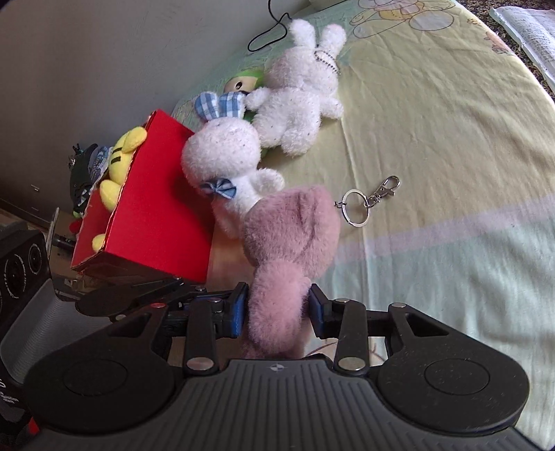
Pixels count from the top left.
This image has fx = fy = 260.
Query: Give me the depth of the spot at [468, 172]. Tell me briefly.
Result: About 151 millimetres from the camera.
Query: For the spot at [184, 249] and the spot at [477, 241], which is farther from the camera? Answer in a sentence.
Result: The spot at [184, 249] is more distant.
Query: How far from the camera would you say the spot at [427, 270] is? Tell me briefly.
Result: 151 millimetres.
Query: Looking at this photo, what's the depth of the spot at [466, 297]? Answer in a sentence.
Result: It's about 127 millimetres away.
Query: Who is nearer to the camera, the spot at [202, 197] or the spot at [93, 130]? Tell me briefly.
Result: Going with the spot at [202, 197].
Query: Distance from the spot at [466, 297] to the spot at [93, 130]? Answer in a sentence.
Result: It comes to 1234 millimetres.
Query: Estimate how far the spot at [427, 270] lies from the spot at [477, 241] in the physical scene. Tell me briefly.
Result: About 41 millimetres.
